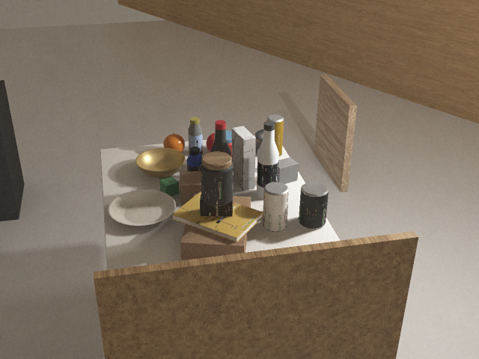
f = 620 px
(1) Quick sanity check: the can near <275, 206> more than 0.9 meters out from the camera?
Solution: Yes.
(2) Please report the distance between the lens and the surface at <248, 174>.
Solution: 1.83 meters.
(3) What's the depth of the bottle near <195, 134> in this frame?
Solution: 2.00 meters.
(4) Is the jar near <216, 179> less than 0.9 meters out from the lens?
Solution: No.
(5) What is the depth value of the surface at <159, 132>?
Solution: 3.95 meters.
(6) the surface at <126, 202> vs the surface at <185, 241>, which is further away
Solution: The surface at <126, 202>.
